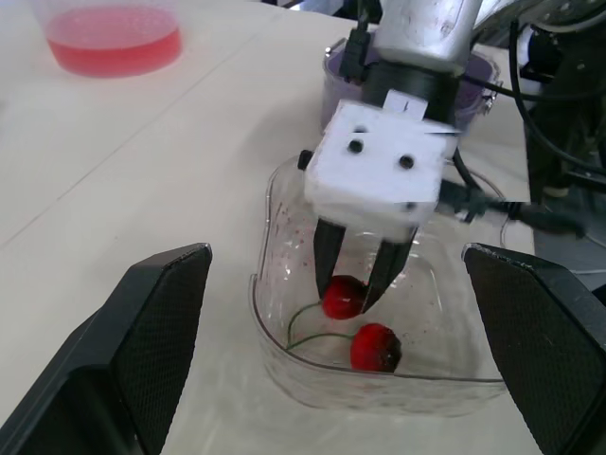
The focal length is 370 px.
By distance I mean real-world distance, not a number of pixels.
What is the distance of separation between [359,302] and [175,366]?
16.6 cm

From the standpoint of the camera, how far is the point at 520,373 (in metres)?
0.076

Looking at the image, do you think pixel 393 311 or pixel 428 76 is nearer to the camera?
pixel 428 76

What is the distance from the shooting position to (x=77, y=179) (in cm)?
33.1

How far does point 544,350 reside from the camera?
68mm

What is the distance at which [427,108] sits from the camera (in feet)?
0.569

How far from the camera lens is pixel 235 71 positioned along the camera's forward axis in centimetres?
48.6

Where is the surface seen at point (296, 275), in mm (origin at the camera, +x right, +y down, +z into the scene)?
(-7, 35, 271)

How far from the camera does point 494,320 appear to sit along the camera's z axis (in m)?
0.086

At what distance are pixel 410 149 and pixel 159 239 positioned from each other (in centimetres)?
21.6

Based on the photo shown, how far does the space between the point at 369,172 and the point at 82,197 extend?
11.04 inches

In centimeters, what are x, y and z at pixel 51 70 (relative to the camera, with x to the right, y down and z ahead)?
(-32.3, -19.8, 46.7)

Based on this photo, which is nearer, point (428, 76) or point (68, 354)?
point (68, 354)

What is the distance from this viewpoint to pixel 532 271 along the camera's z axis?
7.3 cm

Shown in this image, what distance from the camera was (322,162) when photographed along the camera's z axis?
0.134m

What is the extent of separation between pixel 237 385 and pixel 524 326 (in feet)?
0.583

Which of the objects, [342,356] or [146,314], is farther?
[342,356]

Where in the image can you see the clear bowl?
(270,342)
